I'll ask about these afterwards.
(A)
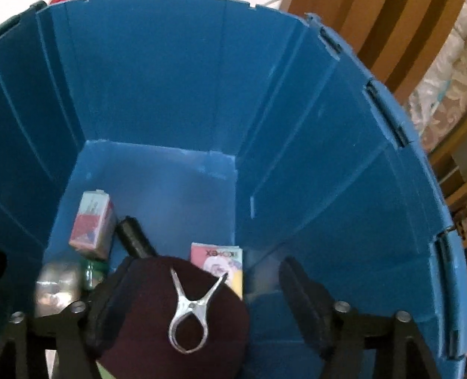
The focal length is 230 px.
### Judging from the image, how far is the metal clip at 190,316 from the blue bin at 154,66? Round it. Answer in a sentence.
Measured point to point, the metal clip at 190,316 and the blue bin at 154,66 are 35 cm apart.

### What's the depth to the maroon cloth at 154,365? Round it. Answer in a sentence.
The depth of the maroon cloth at 154,365 is 19 cm.

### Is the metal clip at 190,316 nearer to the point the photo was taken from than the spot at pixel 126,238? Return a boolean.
True

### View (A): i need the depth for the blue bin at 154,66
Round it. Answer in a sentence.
The range from the camera to the blue bin at 154,66 is 30 cm.

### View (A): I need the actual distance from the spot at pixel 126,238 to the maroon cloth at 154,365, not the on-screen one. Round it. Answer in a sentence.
The distance separating the spot at pixel 126,238 and the maroon cloth at 154,365 is roughly 18 cm.

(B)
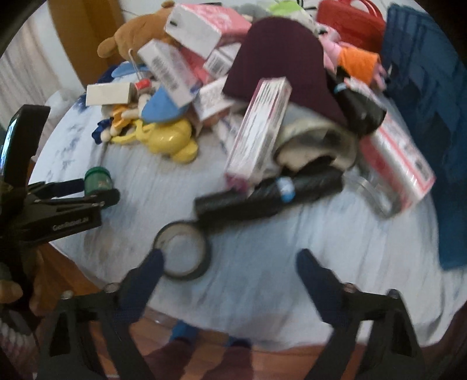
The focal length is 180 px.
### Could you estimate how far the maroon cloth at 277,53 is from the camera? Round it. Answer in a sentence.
From the lens, the maroon cloth at 277,53 is about 13 cm away.

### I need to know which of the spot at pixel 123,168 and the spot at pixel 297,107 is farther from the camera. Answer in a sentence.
Depth comparison of the spot at pixel 123,168 and the spot at pixel 297,107: the farther is the spot at pixel 123,168.

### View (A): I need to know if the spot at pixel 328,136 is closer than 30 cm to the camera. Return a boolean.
True

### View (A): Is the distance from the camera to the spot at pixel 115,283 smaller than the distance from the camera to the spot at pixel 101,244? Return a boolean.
True

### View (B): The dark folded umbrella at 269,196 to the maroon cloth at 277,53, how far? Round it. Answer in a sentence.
The 3D distance between the dark folded umbrella at 269,196 and the maroon cloth at 277,53 comes to 14 cm.

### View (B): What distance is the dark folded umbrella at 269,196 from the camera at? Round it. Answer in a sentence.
Looking through the camera, the dark folded umbrella at 269,196 is about 14 cm away.

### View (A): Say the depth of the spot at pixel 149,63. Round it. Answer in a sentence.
The spot at pixel 149,63 is at a depth of 29 cm.

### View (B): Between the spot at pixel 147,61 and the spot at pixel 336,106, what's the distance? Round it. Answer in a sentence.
The distance from the spot at pixel 147,61 to the spot at pixel 336,106 is 18 cm.

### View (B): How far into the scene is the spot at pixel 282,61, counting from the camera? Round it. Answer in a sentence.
The z-distance from the camera to the spot at pixel 282,61 is 13 cm.

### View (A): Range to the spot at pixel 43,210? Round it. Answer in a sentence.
The distance between the lens and the spot at pixel 43,210 is 27 cm.

